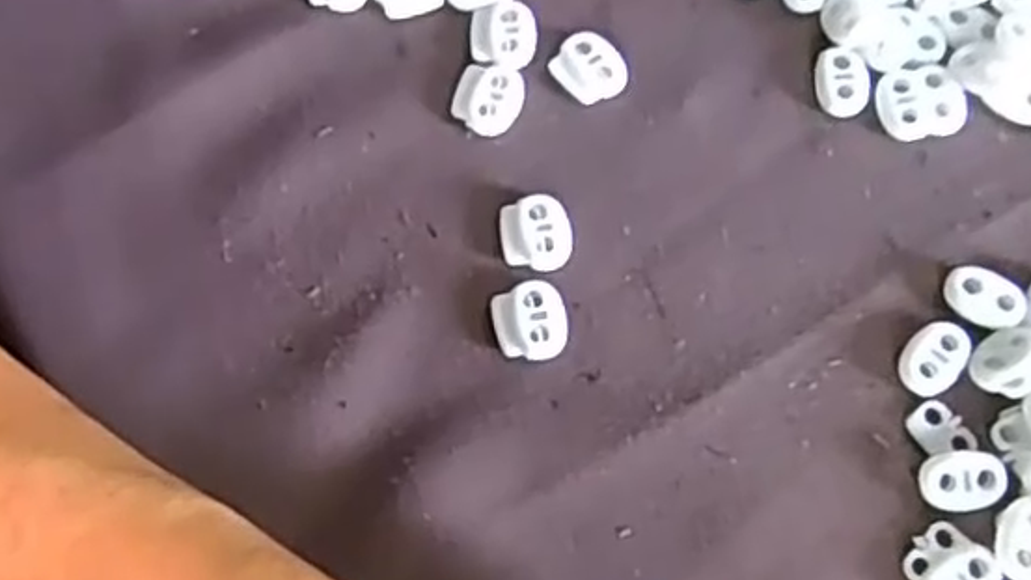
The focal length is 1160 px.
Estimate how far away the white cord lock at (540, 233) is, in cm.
32.3
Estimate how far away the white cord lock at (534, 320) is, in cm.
31.4
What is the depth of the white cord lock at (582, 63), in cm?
34.3
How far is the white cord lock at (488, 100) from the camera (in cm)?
33.8
